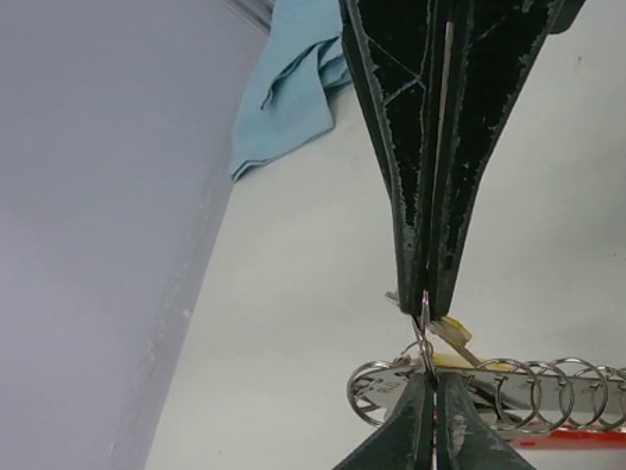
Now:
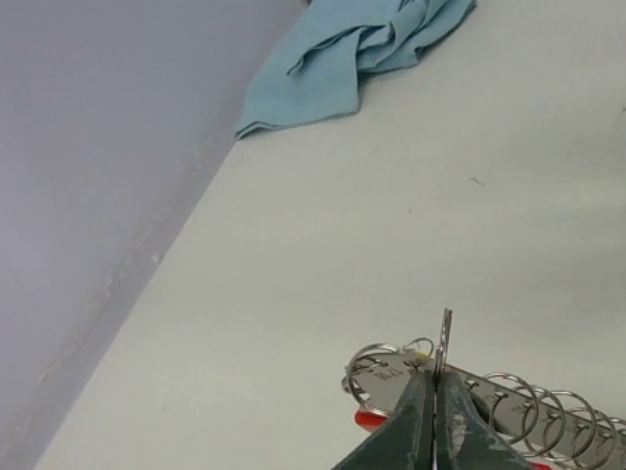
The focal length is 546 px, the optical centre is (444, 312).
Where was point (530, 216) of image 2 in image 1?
[508, 192]
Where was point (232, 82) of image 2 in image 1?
[217, 129]
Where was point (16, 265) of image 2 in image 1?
[65, 350]
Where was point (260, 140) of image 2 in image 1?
[254, 177]
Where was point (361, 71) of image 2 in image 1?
[328, 87]
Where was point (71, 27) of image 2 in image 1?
[59, 120]
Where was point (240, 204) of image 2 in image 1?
[248, 243]
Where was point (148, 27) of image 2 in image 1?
[127, 99]
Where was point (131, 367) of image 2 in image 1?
[186, 419]
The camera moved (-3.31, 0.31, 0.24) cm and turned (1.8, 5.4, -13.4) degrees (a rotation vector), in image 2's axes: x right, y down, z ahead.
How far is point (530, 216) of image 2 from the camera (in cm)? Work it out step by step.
Same point in image 1: (508, 192)
Lens distortion: small
Without the rotation = (508, 192) rotated by (-1.8, -5.4, 13.4) degrees = (480, 223)
Disparity in x = 480 - 530 = -50 px
Pixels from centre = 480 - 444 = 36 px
Depth = (focal length × move right - pixels from centre × move ahead) / disparity = (546 × (-3.31) - 36 × 0.24) / (-50) = (-1807.26 - 8.64) / (-50) = -1815.9 / (-50) = 36.3 cm
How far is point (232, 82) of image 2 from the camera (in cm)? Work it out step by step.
Same point in image 1: (217, 129)
Lens distortion: small
Without the rotation = (217, 129) rotated by (-1.8, -5.4, 13.4) degrees = (207, 86)
Disparity in x = 207 - 232 = -25 px
Pixels from centre = 207 - 444 = -237 px
Depth = (focal length × move right - pixels from centre × move ahead) / disparity = (546 × (-3.31) - (-237) × 0.24) / (-25) = (-1807.26 - (-56.88)) / (-25) = -1750.38 / (-25) = 70.0 cm
